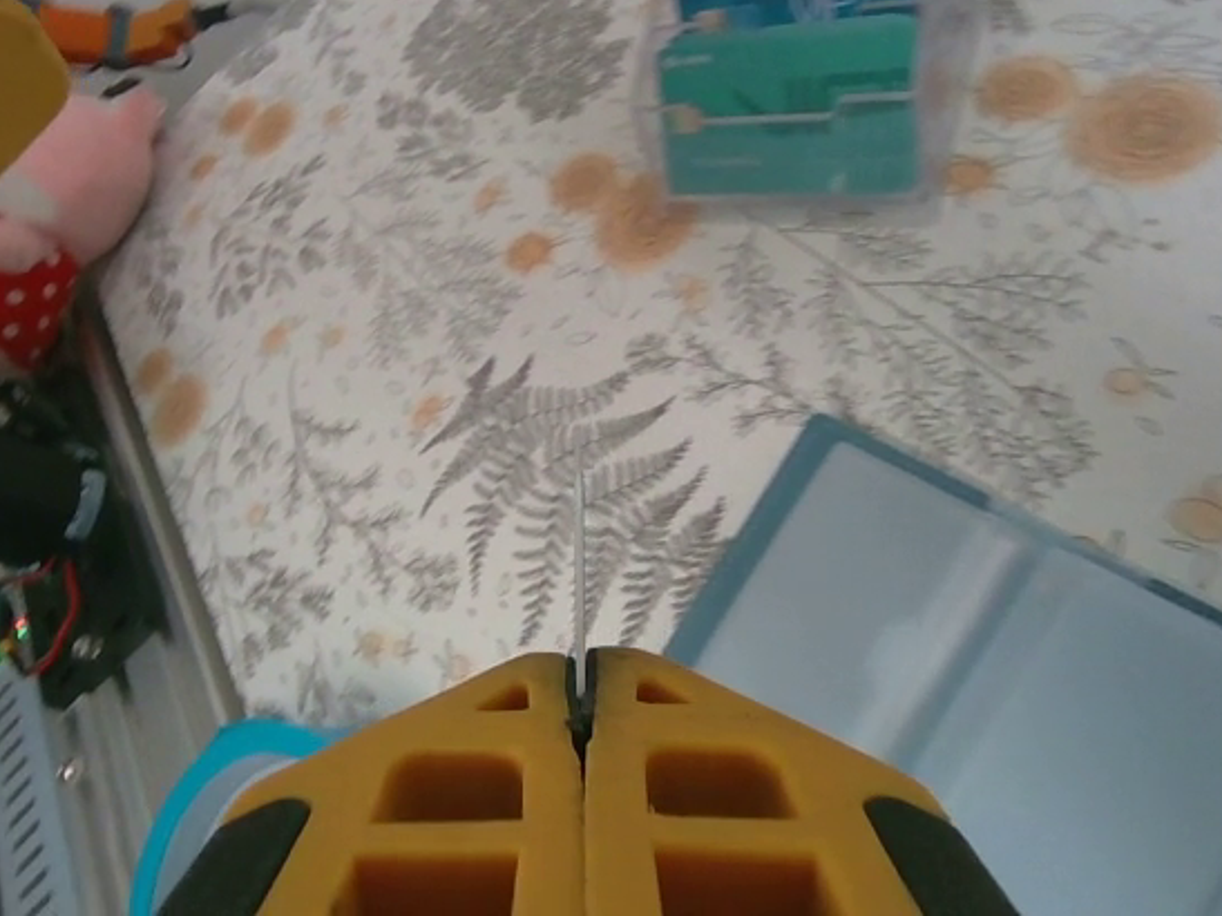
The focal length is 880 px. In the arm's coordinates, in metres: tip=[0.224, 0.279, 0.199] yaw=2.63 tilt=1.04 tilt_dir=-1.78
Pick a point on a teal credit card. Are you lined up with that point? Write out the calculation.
Teal credit card: at (783, 110)
Where the gripper would land, going straight down: (892, 798)
Error right in the picture ≈ 0.007 m (as if seen from straight overhead; perspective puts the point's pixel left of the landing spot)
Error up in the picture ≈ 0.216 m
Picture right, in the arm's axes = (cos(yaw), sin(yaw)) = (cos(2.63), sin(2.63)) = (-0.872, 0.490)
Picture up, in the arm's axes = (-sin(yaw), cos(yaw)) = (-0.490, -0.872)
Move = error right × picture right + error up × picture up = 0.007 × (-0.872, 0.490) + 0.216 × (-0.490, -0.872) = (-0.112, -0.185) m
Goal = tip + move = (0.224, 0.279) + (-0.112, -0.185) = (0.112, 0.094) m
Distance to move = √((-0.112)² + (-0.185)²) = 0.216 m
Lined up (within 0.02 m)? 0.216 ≥ 0.02, so no
